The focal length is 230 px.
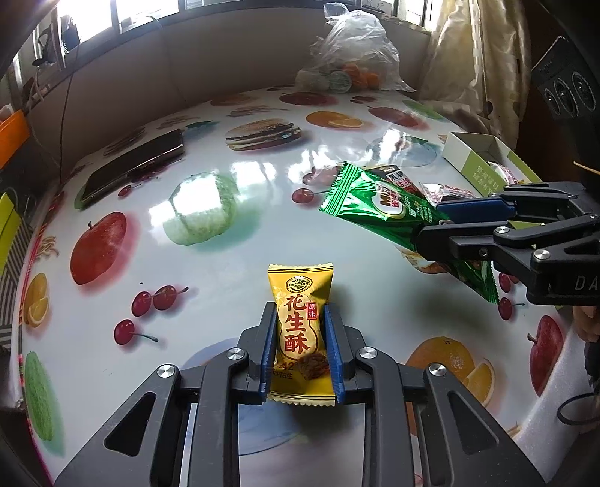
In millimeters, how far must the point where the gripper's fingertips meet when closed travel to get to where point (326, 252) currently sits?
47

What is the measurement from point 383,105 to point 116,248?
45.2 cm

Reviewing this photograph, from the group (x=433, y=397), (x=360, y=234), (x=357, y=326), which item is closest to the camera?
(x=433, y=397)

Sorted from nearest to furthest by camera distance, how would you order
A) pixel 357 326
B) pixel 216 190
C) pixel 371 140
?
1. pixel 357 326
2. pixel 216 190
3. pixel 371 140

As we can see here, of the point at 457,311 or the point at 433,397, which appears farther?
the point at 457,311

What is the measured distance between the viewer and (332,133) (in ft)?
0.842

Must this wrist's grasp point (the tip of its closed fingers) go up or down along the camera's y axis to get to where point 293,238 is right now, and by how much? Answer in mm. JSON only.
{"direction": "up", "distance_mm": 44}

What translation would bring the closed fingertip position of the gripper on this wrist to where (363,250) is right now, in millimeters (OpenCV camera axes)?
(46, -36, 27)

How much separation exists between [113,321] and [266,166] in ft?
0.633

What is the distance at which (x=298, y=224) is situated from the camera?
0.171m

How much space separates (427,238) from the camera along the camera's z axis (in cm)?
10.7

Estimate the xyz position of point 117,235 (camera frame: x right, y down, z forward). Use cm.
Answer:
(-16.9, -1.5, 16.7)

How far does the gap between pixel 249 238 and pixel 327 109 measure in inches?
10.60

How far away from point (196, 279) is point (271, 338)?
8.1cm

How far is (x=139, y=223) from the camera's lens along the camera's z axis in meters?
0.175

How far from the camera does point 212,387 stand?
60 mm

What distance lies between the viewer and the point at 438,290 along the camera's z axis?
138 mm

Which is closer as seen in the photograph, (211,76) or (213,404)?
(213,404)

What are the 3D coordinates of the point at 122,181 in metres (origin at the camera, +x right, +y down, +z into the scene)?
(-0.218, -0.087, 0.216)

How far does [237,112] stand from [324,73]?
196mm

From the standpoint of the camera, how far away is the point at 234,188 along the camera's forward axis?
0.640ft

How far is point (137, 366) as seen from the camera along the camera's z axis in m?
0.107

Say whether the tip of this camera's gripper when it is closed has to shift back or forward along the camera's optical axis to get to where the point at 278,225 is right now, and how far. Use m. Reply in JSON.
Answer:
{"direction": "forward", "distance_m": 0.040}

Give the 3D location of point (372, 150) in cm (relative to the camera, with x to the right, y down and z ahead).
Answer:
(8.5, -11.6, 23.6)

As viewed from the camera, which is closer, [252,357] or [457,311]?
[252,357]

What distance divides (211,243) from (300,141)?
16.1cm

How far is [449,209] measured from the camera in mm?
130
